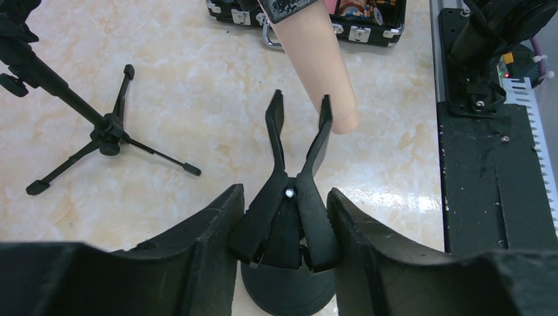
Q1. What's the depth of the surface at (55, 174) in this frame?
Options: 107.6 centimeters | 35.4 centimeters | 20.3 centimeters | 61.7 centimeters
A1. 35.4 centimeters

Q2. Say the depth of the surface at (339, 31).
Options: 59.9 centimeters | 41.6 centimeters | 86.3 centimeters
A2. 41.6 centimeters

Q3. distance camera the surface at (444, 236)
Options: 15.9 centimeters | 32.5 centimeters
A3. 32.5 centimeters

